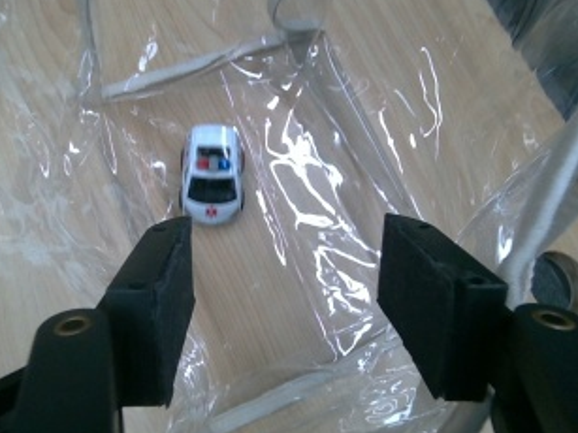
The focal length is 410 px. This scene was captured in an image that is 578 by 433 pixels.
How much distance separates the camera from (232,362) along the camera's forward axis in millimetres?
258

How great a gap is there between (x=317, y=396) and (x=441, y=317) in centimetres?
21.1

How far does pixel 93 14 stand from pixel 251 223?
0.205 m

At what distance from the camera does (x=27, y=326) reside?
24.0cm

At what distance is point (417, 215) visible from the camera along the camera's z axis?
0.310m

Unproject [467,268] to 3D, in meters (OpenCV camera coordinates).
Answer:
(0.032, 0.009, 0.078)

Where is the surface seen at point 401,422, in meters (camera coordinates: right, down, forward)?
(0.072, 0.132, 0.269)

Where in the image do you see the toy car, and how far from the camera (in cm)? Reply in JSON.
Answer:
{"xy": [213, 185], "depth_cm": 26.5}

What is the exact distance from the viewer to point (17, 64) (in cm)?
28.2

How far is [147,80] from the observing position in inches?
11.48

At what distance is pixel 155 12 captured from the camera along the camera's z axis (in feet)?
1.027

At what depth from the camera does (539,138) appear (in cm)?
34.9

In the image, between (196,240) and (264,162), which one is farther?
(264,162)

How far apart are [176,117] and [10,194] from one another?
12.4 cm

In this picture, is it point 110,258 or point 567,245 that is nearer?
point 110,258

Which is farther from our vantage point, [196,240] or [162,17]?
[162,17]

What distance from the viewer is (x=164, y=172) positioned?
0.281m

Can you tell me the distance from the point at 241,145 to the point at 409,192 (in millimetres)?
129
